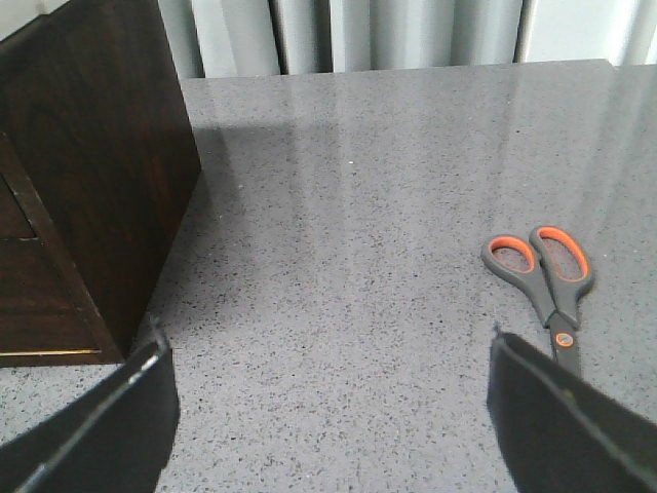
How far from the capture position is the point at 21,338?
1.095 ft

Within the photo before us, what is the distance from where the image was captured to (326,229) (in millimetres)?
451

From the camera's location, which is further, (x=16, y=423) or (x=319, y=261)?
(x=319, y=261)

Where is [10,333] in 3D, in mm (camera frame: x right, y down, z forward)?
(-210, 64, 331)

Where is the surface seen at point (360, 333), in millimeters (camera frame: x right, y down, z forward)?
(20, 69, 357)

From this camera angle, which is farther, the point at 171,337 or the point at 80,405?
the point at 171,337

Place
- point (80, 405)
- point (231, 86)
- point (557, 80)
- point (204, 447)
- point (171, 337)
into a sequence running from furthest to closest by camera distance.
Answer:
1. point (231, 86)
2. point (557, 80)
3. point (171, 337)
4. point (204, 447)
5. point (80, 405)

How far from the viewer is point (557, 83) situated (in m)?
0.643

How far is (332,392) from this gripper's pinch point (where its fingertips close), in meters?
0.216

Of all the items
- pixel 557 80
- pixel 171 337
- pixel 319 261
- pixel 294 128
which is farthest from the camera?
pixel 557 80

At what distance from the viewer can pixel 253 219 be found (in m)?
0.468

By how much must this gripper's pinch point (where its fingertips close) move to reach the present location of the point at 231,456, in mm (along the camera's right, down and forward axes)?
(-59, 97, 177)

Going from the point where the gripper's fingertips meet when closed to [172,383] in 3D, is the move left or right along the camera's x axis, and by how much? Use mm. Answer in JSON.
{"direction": "left", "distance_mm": 32}

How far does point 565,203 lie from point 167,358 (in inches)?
16.96

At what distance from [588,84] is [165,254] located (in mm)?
546

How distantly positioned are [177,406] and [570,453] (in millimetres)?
72

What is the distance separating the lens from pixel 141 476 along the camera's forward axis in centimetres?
8.6

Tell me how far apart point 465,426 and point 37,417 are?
0.874 feet

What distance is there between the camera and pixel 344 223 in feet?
1.494

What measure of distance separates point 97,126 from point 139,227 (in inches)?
3.38

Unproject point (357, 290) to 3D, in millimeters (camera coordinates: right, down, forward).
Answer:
(20, 42, 390)

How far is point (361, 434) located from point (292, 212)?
0.231 m

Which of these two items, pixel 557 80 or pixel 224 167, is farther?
pixel 557 80

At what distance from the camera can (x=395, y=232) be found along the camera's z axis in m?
0.441

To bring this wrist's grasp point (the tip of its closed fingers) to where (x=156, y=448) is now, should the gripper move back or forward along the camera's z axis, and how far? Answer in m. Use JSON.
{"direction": "back", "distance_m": 0.025}

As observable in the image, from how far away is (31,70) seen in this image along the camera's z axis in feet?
0.837

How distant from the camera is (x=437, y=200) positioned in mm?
472
